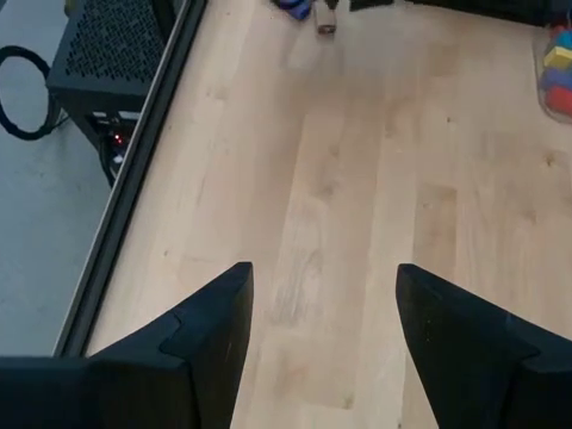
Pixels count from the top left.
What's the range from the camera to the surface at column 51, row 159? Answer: about 136.1 centimeters
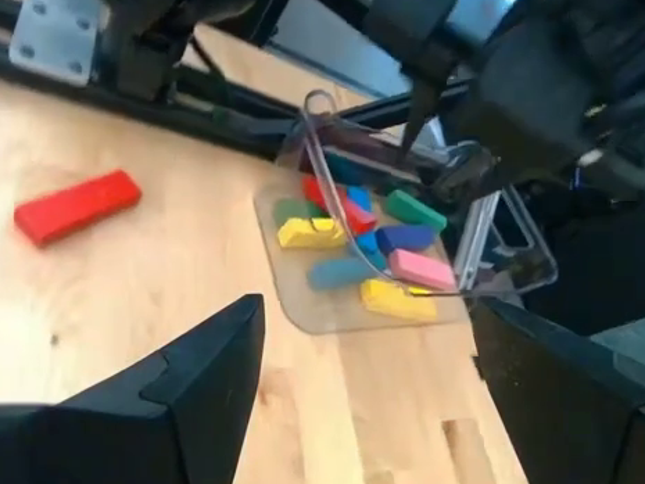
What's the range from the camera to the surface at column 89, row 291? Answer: about 27.9 centimeters
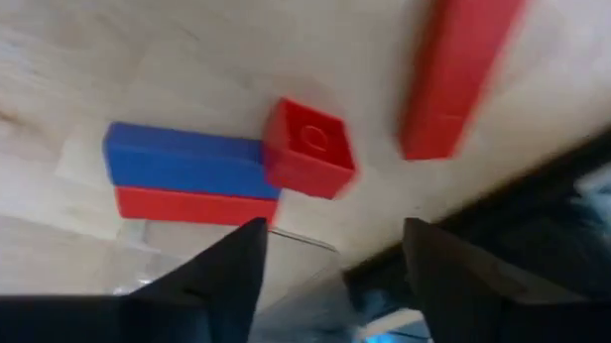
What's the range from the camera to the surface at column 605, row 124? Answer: about 16.2 centimeters
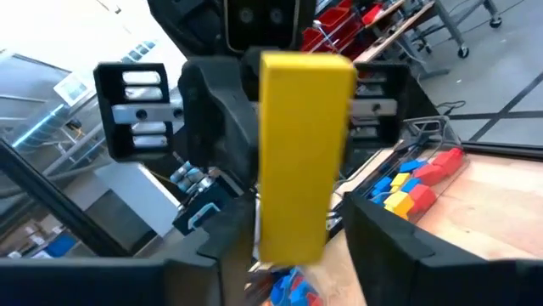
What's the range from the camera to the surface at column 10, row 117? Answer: about 345.9 centimeters
